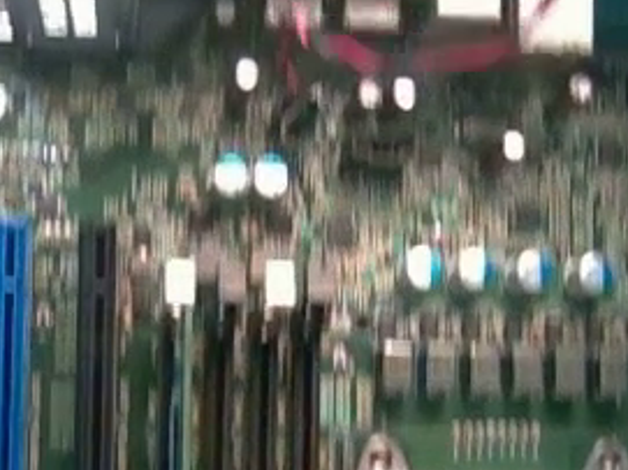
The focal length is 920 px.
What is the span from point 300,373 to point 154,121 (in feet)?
0.229

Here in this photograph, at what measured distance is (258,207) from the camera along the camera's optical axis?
22.3 cm

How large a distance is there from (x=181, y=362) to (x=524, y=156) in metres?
0.102

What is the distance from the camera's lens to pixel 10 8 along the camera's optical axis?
7.62 inches

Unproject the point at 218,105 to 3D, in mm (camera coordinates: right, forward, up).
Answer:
(-23, 225, 31)

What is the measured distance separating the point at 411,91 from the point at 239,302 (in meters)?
0.064

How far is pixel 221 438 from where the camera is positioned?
211mm

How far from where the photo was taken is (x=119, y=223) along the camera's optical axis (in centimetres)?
21.5

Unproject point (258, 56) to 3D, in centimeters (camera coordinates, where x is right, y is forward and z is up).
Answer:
(-1.4, 22.7, 4.3)

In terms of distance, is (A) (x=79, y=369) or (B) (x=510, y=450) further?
(B) (x=510, y=450)

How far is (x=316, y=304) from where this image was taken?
0.208 meters

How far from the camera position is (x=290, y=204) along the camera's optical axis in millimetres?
225

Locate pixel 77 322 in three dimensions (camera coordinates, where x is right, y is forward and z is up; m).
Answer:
(-0.054, 0.205, -0.020)

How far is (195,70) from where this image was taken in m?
0.226

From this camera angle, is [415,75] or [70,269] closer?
[70,269]

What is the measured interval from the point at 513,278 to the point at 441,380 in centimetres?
3.0

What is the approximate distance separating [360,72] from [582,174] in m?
0.061

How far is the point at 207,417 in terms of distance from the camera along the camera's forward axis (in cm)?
21.1

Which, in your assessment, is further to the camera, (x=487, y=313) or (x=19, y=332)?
(x=487, y=313)

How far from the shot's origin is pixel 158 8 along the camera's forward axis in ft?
0.730

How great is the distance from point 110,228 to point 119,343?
0.027 m
